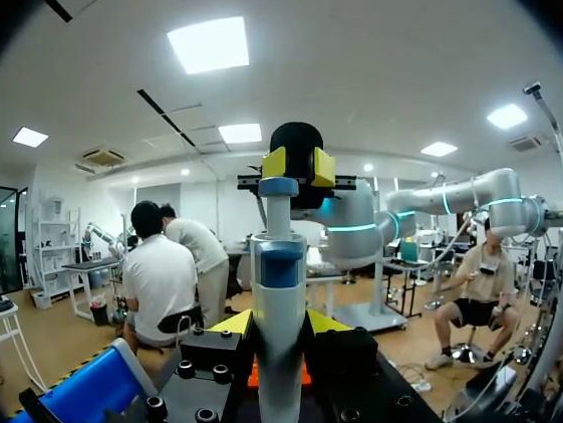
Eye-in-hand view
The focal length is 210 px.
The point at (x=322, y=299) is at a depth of 312 cm.
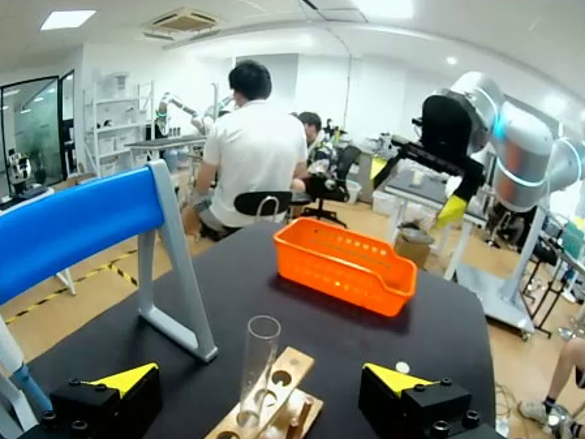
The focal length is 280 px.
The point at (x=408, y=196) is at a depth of 162 cm.
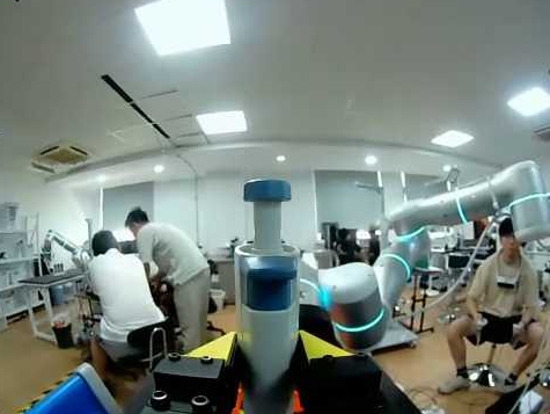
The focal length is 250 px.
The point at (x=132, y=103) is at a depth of 219 cm.
